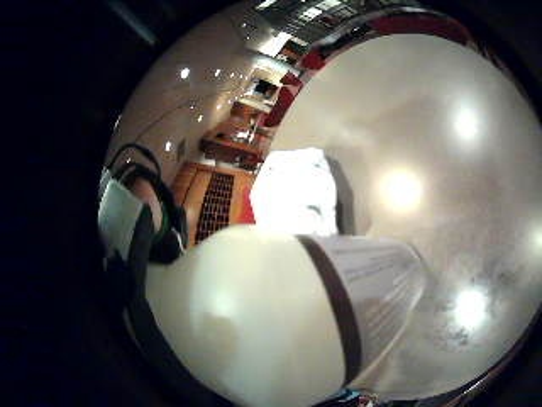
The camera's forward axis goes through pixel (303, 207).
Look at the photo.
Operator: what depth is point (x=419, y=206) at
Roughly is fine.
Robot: ~4 in
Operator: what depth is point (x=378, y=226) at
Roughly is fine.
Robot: ~6 in
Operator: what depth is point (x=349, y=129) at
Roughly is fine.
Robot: ~7 in
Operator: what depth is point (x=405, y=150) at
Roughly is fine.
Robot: ~5 in
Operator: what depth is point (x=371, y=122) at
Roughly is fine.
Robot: ~6 in
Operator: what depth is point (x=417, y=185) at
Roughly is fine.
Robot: ~4 in
